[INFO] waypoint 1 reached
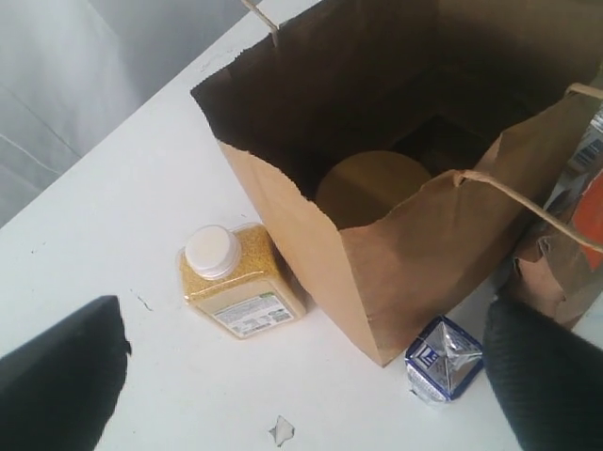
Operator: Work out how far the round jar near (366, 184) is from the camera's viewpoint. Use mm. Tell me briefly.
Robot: Somewhere near 356 mm.
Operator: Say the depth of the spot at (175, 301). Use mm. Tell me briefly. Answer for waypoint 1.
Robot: Close to 527 mm.
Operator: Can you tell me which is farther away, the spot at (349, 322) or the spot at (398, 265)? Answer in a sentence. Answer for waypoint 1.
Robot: I think the spot at (349, 322).
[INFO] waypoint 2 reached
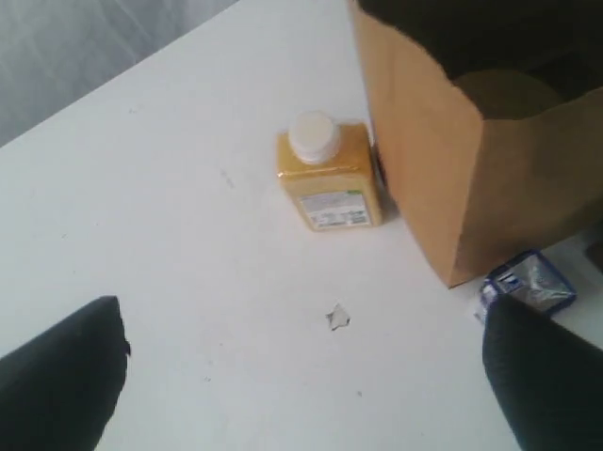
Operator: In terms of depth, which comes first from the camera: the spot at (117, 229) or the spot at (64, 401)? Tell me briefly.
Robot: The spot at (64, 401), I think.
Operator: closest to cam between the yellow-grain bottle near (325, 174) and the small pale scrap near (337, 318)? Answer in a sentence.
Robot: The yellow-grain bottle is the nearer one.
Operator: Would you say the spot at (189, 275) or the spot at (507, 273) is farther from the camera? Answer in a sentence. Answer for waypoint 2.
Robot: The spot at (189, 275) is further.
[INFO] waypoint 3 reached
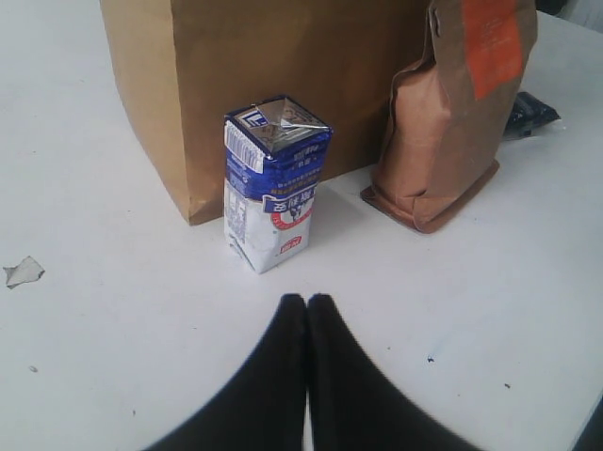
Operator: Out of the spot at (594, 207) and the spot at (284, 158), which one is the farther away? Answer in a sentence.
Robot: The spot at (594, 207) is farther.
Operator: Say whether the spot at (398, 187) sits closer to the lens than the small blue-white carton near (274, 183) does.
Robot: no
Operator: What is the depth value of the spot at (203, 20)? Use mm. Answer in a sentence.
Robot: It's 231 mm away.
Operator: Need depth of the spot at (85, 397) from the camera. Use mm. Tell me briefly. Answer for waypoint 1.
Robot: Depth: 99 mm.
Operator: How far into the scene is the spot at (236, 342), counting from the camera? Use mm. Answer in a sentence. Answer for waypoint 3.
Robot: The camera is 264 mm from the spot at (236, 342).
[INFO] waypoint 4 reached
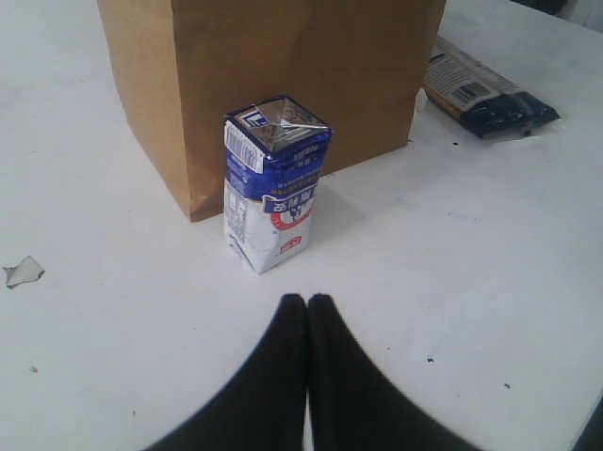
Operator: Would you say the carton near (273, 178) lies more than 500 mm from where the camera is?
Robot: no
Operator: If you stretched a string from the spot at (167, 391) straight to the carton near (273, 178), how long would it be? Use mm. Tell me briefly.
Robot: Somewhere around 122 mm.
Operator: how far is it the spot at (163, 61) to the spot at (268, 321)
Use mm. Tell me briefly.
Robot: Just about 159 mm.
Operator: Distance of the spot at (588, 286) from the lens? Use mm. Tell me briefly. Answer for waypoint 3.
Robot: Estimated at 316 mm.
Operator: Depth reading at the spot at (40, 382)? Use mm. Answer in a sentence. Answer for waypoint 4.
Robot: It's 239 mm away.
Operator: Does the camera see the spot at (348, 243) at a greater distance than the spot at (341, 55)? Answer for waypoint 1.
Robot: no
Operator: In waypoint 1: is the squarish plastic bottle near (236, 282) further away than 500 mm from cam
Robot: no
